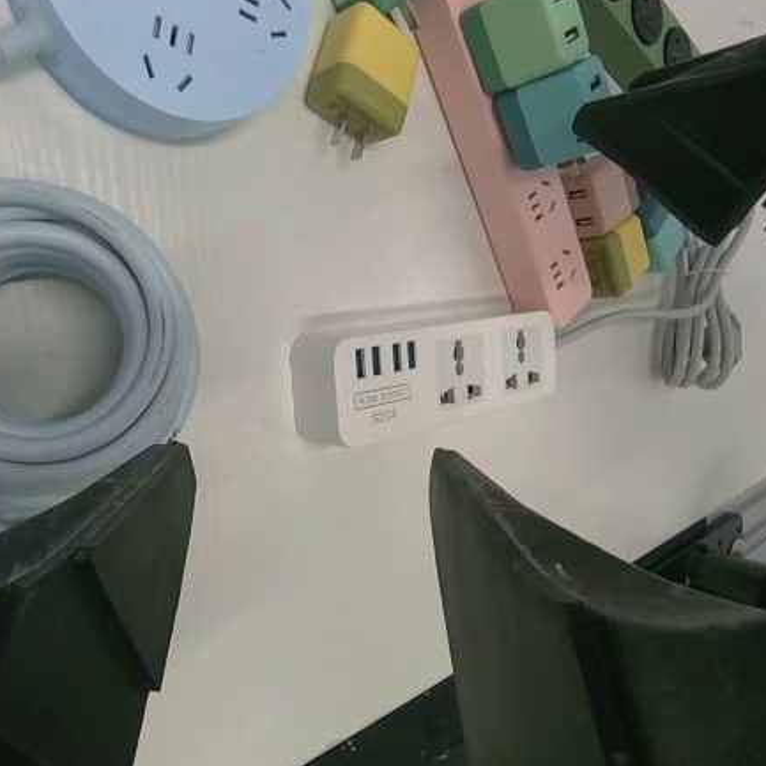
Measured from the gripper's fingertips, the farther of the round blue socket hub near (177, 43) and the yellow plug near (367, 64) is the yellow plug.
To reach the white power strip near (379, 384), the round blue socket hub near (177, 43) would have to move horizontally in the image, toward the right.
Toward the white power strip near (379, 384), the yellow plug near (367, 64) must move in the image in this vertical direction: down.
